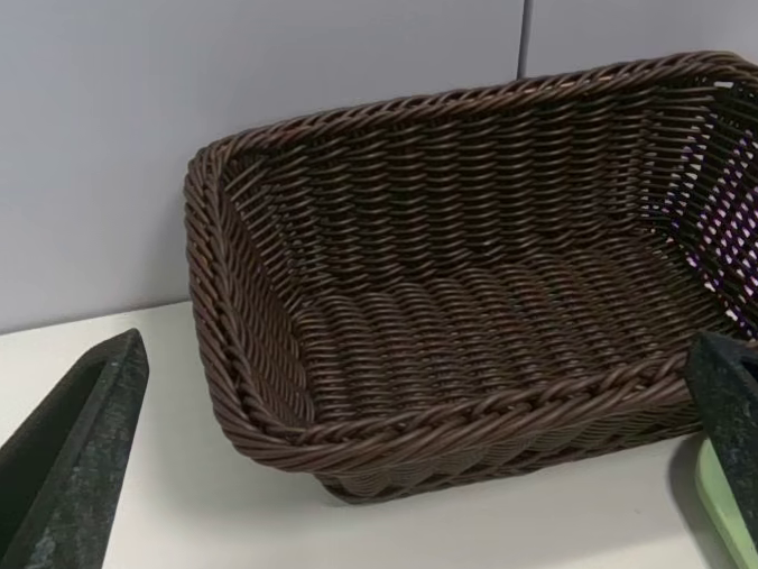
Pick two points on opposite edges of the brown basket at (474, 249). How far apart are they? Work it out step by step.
True size ≈ 18.9 cm
Edges: (546, 78), (616, 449)
Apparent size = √((616 - 546)² + (449 - 78)²) = 378 px
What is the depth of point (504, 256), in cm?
41.9
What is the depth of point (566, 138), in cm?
38.1
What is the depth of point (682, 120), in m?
0.384
